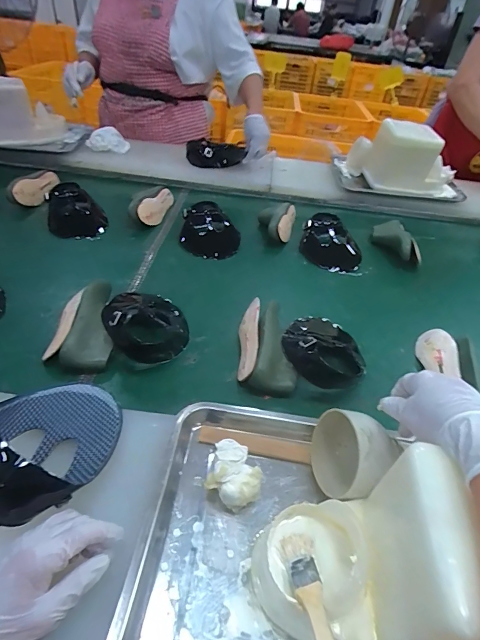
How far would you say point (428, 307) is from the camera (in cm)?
79.4

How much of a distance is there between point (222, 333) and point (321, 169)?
2.642 feet

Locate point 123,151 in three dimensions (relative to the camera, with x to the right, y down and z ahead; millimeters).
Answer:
(-379, -550, 1211)

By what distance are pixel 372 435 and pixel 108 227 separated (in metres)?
0.819

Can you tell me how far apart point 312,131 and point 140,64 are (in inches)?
50.75

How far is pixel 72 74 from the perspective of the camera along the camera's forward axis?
44.99 inches

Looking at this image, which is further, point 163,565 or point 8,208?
point 8,208

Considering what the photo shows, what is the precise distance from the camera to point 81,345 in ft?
1.908

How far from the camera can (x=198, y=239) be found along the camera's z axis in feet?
2.931

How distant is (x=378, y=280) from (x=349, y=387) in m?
0.348

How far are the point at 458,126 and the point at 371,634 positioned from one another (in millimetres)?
1452

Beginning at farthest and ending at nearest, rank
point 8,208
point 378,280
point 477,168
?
point 477,168
point 8,208
point 378,280

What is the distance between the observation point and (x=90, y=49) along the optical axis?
1312 millimetres

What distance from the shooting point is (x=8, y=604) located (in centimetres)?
27.8

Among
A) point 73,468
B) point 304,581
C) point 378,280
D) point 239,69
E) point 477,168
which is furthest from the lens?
point 477,168

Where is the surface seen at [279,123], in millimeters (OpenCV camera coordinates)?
(216, -1072, 2026)

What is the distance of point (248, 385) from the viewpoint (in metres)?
0.578

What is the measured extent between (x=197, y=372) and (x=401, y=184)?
0.919 metres

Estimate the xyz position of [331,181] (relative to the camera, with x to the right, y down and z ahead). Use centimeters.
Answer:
(29.0, -43.9, 117.4)

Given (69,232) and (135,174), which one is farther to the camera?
(135,174)

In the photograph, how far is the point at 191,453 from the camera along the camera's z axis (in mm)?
441

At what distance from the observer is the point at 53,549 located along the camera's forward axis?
299 mm

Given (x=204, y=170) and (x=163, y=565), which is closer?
(x=163, y=565)
